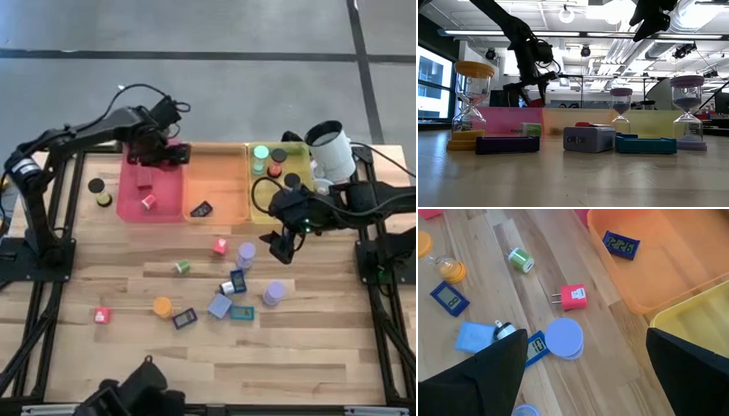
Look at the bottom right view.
Along the approach vector, what's the offset from the TCP to the lavender sand timer near [564, 338]?
a. 0.189 meters
b. 0.110 meters
c. 0.037 meters
d. 0.064 meters
Answer:
b
Would you say the pink charger near [574, 297] is less than 0.5 meters from the gripper's fingertips?
a. Yes
b. No
Answer:
a
Work out how far the gripper fingertips are from the yellow tray near [722, 323].
a. 0.310 meters
b. 0.545 meters
c. 0.960 meters
Answer:
a
Find the left/right offset of the lavender sand timer near [564, 338] relative to the tips of the gripper. Report lengths in m.
Answer:
0.018 meters to the left
Does the robot need to move its hand up or down, as its camera sees things, to point at the lavender sand timer near [564, 338]?
a. up
b. down
Answer:
b
